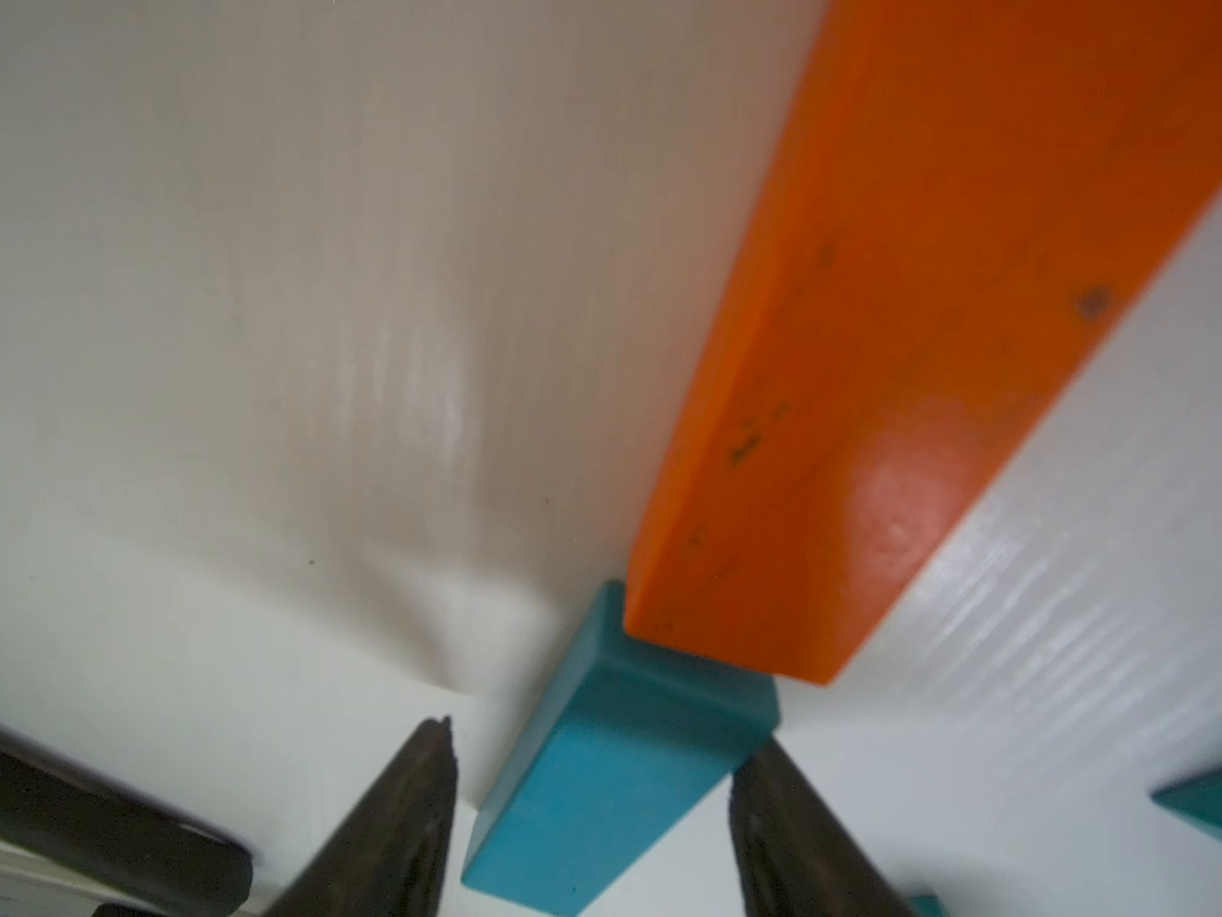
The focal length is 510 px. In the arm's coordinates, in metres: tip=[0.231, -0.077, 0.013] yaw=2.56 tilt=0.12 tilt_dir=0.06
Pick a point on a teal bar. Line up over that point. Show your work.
Teal bar: pixel (616, 795)
Spot straight below the gripper: (592, 745)
Error right in the picture ≈ 0.005 m
Error up in the picture ≈ -0.002 m
Picture right, in the arm's axes = (cos(yaw), sin(yaw)) = (cos(2.56), sin(2.56)) = (-0.836, 0.549)
Picture up, in the arm's axes = (-sin(yaw), cos(yaw)) = (-0.549, -0.836)
Move = error right × picture right + error up × picture up = 0.005 × (-0.836, 0.549) + (-0.002) × (-0.549, -0.836) = (-0.003, 0.004) m
Target = tip + move = (0.231, -0.077) + (-0.003, 0.004) = (0.228, -0.073) m
Distance to move = √((-0.003)² + 0.004²) = 0.005 m
Already lined up (within 0.02 m)? 0.005 < 0.02, so yes
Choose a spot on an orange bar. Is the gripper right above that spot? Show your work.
Orange bar: pixel (893, 356)
Spot straight below the gripper: (592, 745)
Error right in the picture ≈ 0.028 m
Error up in the picture ≈ 0.076 m
Picture right, in the arm's axes = (cos(yaw), sin(yaw)) = (cos(2.56), sin(2.56)) = (-0.836, 0.549)
Picture up, in the arm's axes = (-sin(yaw), cos(yaw)) = (-0.549, -0.836)
Move = error right × picture right + error up × picture up = 0.028 × (-0.836, 0.549) + 0.076 × (-0.549, -0.836) = (-0.065, -0.048) m
Target = tip + move = (0.231, -0.077) + (-0.065, -0.048) = (0.166, -0.125) m
Distance to move = √((-0.065)² + (-0.048)²) = 0.081 m
Lined up (within 0.02 m)? 0.081 ≥ 0.02, so no
